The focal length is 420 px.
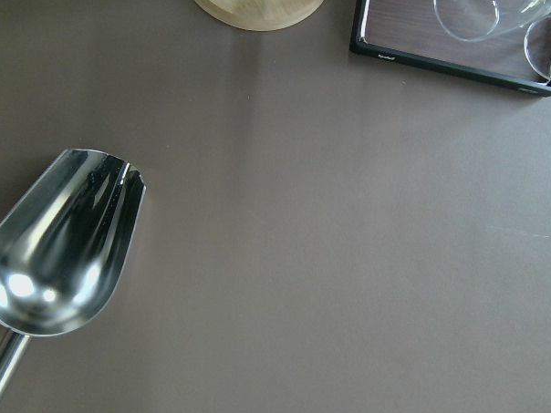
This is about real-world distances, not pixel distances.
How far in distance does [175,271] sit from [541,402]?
37.1cm

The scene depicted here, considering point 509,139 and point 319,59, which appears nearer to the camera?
point 319,59

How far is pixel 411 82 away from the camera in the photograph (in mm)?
395

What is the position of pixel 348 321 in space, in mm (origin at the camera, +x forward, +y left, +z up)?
(382, -65, -104)

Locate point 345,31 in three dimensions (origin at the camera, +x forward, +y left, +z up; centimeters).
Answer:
(38.7, -6.4, 16.1)

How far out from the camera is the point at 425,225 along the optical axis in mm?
394

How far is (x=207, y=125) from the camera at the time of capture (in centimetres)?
36.8

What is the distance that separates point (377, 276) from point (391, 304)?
0.030 m

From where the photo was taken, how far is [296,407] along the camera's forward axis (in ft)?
1.229

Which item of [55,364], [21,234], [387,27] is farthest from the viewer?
[387,27]

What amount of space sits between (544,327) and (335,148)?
10.60 inches

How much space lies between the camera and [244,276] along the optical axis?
370mm

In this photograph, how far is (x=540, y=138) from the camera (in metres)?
0.413

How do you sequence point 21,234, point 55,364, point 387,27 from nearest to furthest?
1. point 21,234
2. point 55,364
3. point 387,27

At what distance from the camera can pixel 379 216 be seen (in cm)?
38.8

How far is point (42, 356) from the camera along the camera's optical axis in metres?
0.347

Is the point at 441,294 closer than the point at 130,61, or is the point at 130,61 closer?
the point at 130,61

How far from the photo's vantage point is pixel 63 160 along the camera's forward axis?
346 millimetres

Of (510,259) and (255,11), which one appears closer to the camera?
(255,11)

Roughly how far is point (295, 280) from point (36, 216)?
21.7 centimetres

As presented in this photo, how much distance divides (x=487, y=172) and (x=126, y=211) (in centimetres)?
33.2

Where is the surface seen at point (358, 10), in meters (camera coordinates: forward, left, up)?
(0.384, -0.076, 0.180)

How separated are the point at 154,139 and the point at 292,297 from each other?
0.599 ft
